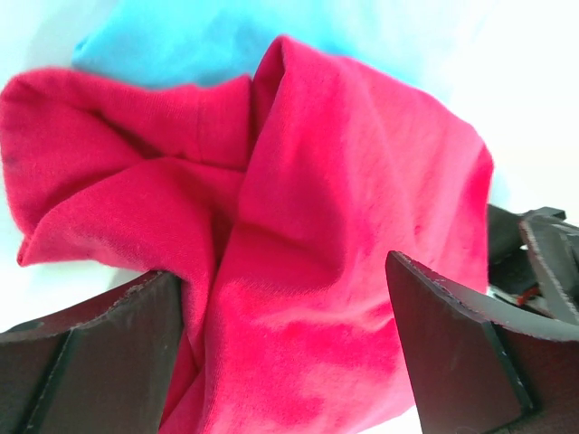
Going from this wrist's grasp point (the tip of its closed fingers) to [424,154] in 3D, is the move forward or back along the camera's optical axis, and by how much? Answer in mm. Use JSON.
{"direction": "forward", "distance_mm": 48}

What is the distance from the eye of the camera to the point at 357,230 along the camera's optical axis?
0.152 m

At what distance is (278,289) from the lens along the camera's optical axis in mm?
136

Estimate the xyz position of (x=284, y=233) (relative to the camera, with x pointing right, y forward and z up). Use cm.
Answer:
(-0.3, 14.4, -0.6)

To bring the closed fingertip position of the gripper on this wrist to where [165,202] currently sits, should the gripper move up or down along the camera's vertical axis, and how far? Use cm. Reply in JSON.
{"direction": "up", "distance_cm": 2.4}

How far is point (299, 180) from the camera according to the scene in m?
0.137

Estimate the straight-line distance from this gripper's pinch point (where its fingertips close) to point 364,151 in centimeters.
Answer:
5.8

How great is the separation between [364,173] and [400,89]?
0.057 metres

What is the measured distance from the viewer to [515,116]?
335mm

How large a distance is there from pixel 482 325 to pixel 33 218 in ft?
0.458

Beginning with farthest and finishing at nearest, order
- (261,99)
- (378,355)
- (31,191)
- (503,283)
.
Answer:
(503,283) → (378,355) → (261,99) → (31,191)

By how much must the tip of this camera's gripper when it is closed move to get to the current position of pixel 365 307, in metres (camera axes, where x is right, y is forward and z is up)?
(0.038, 0.025, -0.026)

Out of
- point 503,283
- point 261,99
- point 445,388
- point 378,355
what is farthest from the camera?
point 503,283

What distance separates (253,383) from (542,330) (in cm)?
10.5

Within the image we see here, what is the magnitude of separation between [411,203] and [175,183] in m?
0.127

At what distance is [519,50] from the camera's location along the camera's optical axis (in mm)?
318

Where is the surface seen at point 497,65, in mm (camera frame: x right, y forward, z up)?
(176, 301, 133)

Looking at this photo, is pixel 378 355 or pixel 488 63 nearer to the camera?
pixel 378 355

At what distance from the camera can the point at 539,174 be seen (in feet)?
1.276

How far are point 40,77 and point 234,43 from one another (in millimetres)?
72

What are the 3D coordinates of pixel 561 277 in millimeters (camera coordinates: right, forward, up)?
(178, 232, -38)

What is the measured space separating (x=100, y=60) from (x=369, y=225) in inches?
4.94

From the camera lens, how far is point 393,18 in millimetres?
196

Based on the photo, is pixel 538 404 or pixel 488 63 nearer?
pixel 538 404

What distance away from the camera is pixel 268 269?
0.447 ft

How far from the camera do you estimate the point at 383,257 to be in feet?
0.571
